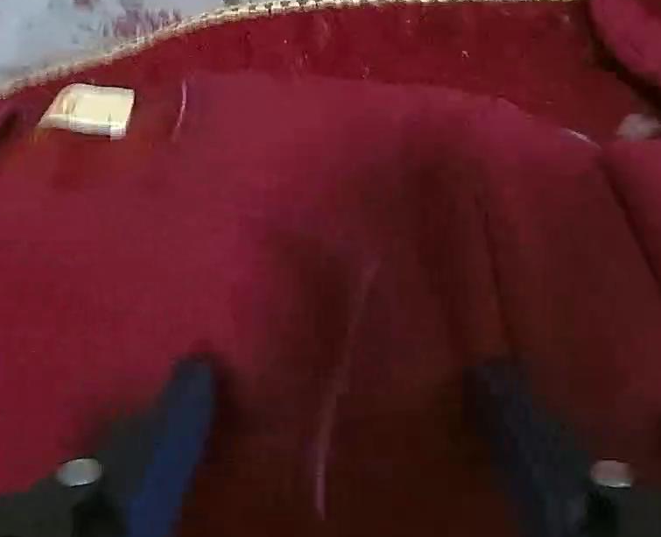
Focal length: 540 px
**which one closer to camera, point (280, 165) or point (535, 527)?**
Pretty sure it's point (535, 527).

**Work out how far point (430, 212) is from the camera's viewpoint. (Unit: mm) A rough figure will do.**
138 millimeters.

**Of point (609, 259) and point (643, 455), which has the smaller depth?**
Closer: point (643, 455)

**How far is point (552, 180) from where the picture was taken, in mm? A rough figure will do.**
Somewhere near 136 millimeters.

